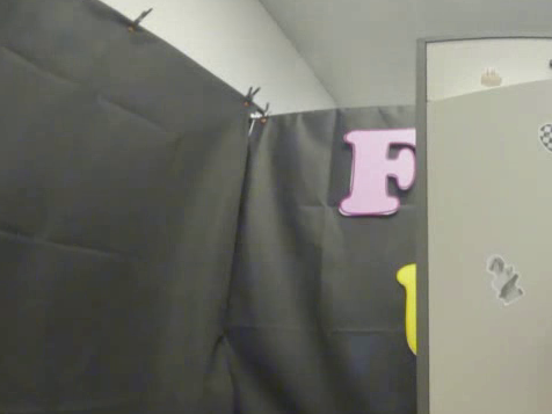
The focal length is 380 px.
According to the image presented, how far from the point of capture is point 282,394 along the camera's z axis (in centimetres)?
94.0

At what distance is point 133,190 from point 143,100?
12.07 inches

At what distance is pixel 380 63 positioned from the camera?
275.2cm

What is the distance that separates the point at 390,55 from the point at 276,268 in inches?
92.10

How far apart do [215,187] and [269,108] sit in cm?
58.8

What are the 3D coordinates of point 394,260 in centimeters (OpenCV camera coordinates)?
(33.9, 17.4, 101.3)

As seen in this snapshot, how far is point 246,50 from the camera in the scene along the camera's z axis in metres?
2.153

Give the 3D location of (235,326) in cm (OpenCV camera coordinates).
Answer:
(-13.9, 39.2, 107.0)

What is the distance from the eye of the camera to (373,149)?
3.993 ft

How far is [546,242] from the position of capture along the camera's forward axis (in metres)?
0.338

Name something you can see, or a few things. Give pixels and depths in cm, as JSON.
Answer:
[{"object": "white cabinet", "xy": [494, 63], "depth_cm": 52.0}]

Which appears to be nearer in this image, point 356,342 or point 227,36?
point 356,342

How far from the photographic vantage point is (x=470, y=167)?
447 mm

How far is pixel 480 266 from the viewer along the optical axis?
0.396 m

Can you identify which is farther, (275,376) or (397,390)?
(275,376)

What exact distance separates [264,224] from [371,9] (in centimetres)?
202.1

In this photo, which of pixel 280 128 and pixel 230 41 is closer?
pixel 280 128

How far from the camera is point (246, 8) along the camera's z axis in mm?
2207
